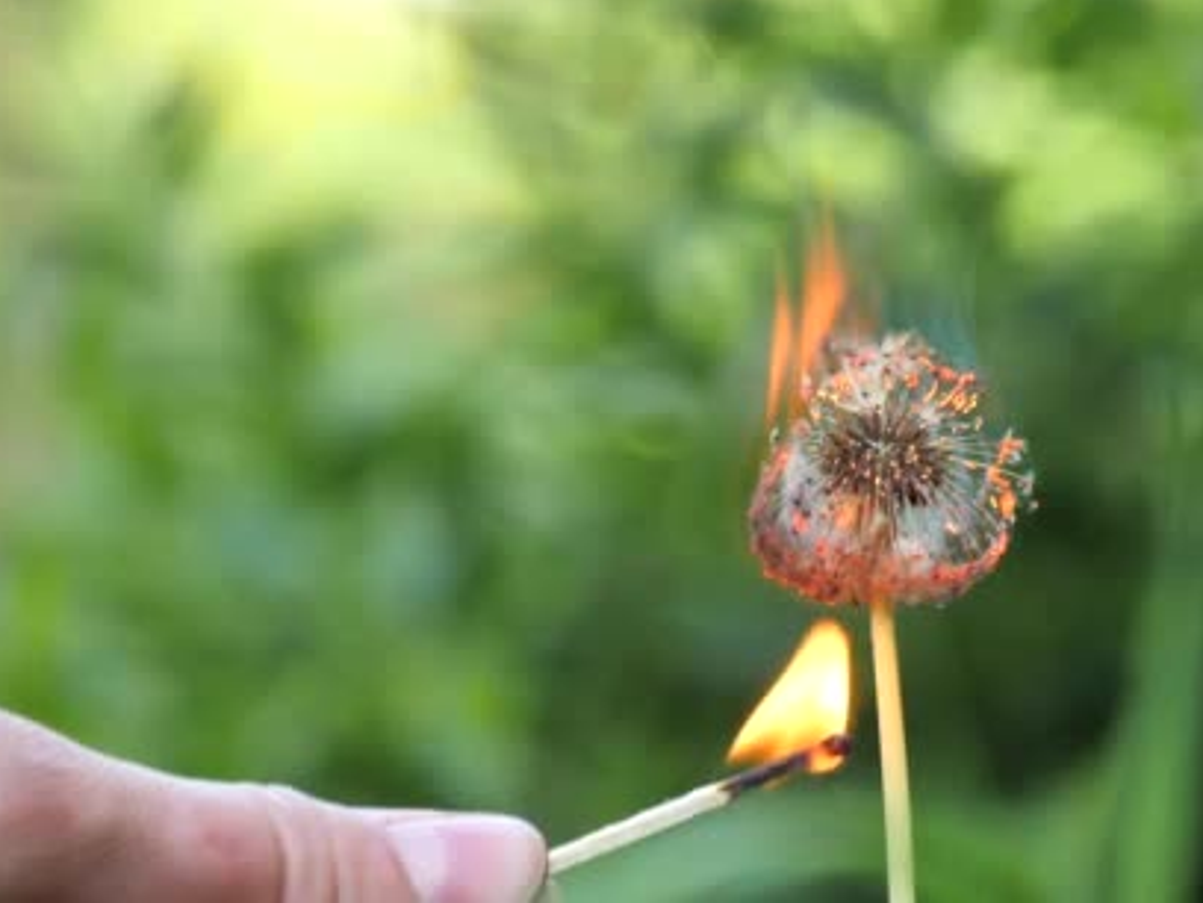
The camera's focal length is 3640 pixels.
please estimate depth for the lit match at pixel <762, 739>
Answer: 13.4 in.
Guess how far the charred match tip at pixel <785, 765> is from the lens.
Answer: 12.7 in.
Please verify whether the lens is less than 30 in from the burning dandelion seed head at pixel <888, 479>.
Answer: Yes.
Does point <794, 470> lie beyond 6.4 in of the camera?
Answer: Yes.
